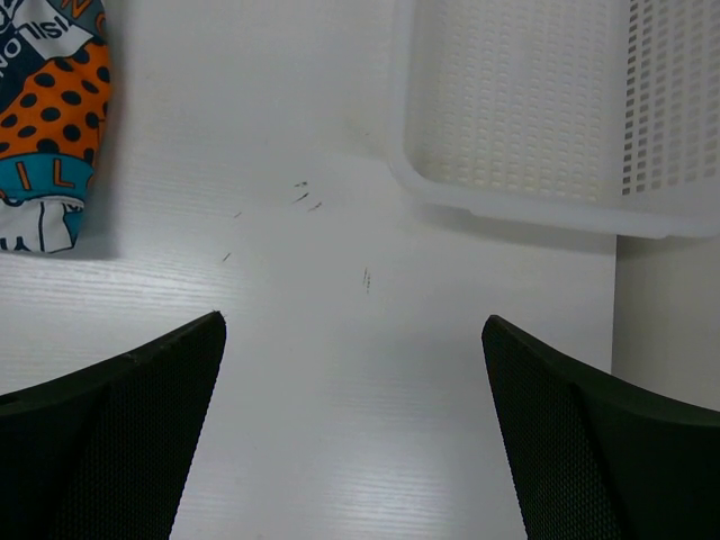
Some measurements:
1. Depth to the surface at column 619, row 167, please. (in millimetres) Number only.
396
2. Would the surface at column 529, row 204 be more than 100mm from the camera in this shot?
Yep.
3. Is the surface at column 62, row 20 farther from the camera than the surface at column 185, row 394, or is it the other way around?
surface at column 62, row 20
